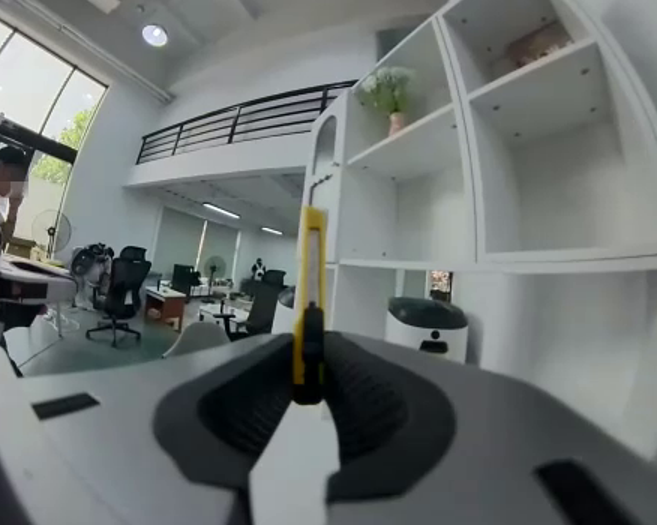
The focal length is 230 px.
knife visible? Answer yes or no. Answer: Yes.
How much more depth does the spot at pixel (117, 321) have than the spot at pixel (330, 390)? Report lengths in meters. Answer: 2.18 m.
